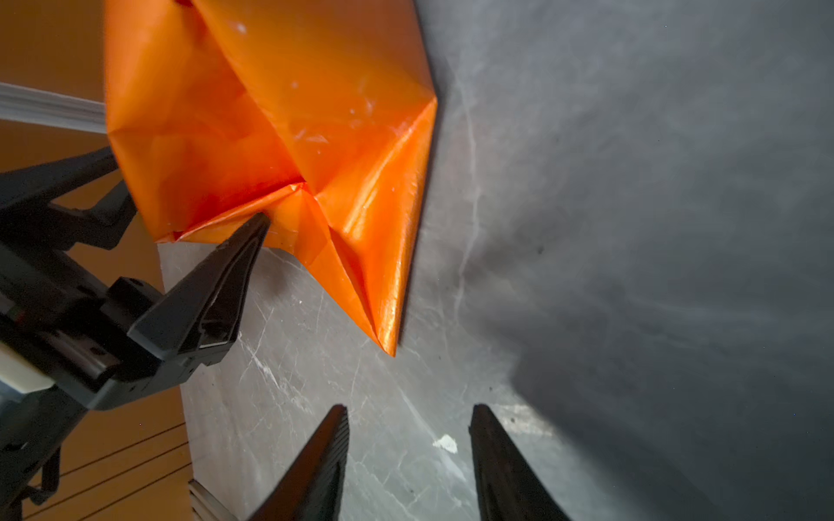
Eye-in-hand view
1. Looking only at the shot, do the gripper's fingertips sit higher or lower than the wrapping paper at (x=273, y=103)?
In the shot, the gripper's fingertips appear lower than the wrapping paper at (x=273, y=103).
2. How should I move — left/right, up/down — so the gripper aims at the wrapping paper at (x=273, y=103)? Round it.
0.04 m left and 0.09 m up in the gripper's frame.
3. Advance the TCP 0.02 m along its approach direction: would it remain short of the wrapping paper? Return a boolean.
true
